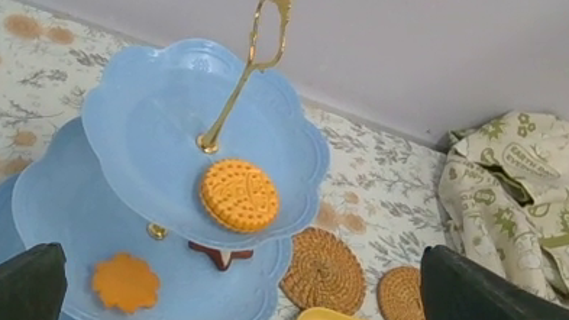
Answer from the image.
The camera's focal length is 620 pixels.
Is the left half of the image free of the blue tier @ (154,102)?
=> No.
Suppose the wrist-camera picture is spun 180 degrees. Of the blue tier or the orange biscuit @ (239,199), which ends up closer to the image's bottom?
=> The blue tier.
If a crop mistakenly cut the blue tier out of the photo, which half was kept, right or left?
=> Right.
